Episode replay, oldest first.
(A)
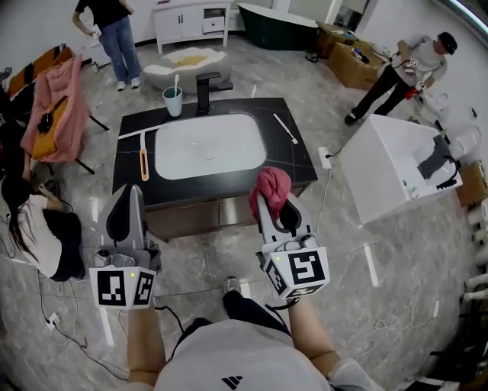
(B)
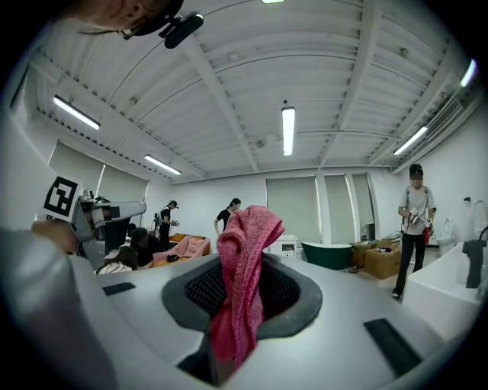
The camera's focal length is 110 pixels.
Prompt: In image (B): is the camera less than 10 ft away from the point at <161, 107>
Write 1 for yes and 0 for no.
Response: 1

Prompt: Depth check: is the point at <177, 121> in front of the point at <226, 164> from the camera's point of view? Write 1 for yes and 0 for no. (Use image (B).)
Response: 1

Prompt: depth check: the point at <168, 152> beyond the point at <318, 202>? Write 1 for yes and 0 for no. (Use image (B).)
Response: 0

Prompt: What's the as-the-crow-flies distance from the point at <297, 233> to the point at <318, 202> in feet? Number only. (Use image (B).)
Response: 3.6

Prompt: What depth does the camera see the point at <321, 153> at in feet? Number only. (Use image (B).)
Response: 8.5

